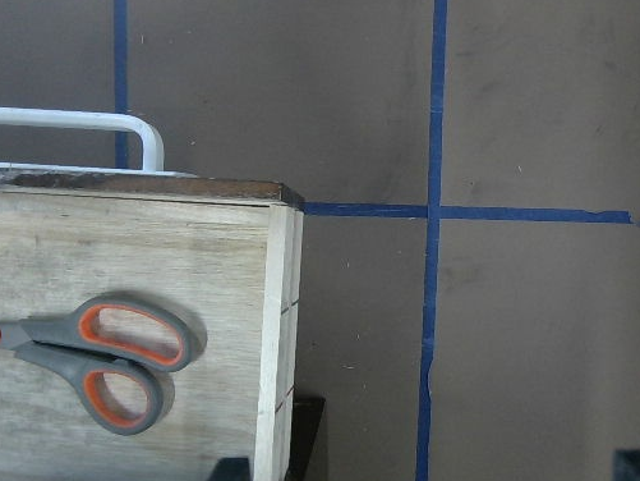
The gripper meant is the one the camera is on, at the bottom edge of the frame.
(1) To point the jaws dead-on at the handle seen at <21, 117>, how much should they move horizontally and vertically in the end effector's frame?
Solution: Left by 0.209 meters, up by 0.112 meters
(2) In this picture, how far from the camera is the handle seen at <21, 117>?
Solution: 0.319 meters
